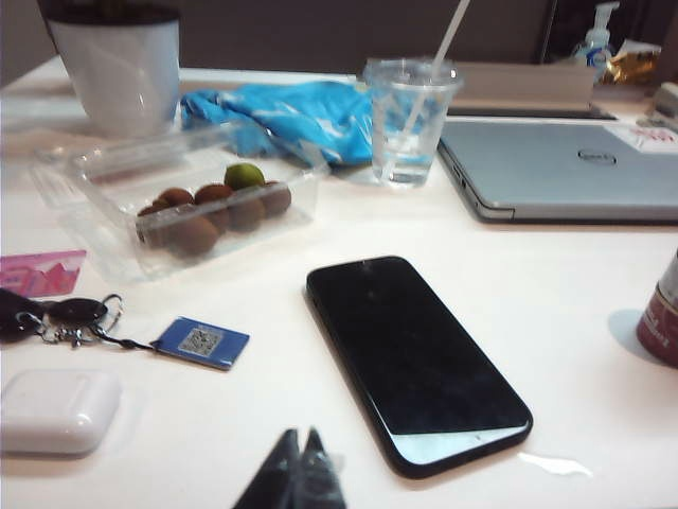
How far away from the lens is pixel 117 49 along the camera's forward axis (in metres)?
0.495

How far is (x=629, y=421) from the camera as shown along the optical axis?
0.880 ft

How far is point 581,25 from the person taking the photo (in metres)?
0.763

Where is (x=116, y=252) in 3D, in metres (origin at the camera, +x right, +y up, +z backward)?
(-0.179, 0.002, -0.373)

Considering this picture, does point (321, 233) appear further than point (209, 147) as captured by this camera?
No

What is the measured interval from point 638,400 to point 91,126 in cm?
61.3

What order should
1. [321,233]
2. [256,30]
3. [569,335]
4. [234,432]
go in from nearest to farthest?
[234,432] → [569,335] → [321,233] → [256,30]

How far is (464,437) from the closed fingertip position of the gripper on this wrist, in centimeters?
17.2

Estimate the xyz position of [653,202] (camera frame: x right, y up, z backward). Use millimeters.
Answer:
(285, 50, -451)

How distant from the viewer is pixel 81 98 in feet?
1.779

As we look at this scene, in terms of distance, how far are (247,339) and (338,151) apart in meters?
0.268

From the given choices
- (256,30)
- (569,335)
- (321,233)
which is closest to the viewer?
(569,335)

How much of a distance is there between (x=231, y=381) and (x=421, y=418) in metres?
0.108

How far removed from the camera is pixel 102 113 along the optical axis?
54.3 cm

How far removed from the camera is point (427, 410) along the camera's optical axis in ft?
0.836

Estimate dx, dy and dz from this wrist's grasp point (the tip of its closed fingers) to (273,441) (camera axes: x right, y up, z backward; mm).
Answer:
(-28, -56, -150)

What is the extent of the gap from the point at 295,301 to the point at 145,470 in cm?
14.1

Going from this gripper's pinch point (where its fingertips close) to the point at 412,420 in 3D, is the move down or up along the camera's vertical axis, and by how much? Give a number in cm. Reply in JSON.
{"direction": "down", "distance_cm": 4.7}

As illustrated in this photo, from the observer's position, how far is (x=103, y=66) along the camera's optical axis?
50.3 centimetres

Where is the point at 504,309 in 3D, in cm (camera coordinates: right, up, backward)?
(11.1, -3.8, -34.3)

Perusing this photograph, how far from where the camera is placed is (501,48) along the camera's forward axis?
770 mm

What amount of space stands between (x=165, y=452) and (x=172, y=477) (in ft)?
0.049

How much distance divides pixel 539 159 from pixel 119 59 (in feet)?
1.499

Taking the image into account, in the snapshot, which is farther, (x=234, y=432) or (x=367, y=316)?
(x=367, y=316)

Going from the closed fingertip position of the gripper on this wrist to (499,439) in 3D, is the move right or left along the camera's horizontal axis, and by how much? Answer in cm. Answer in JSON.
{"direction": "right", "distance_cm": 8.6}

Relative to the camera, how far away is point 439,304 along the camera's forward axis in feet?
1.073

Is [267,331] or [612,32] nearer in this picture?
[267,331]
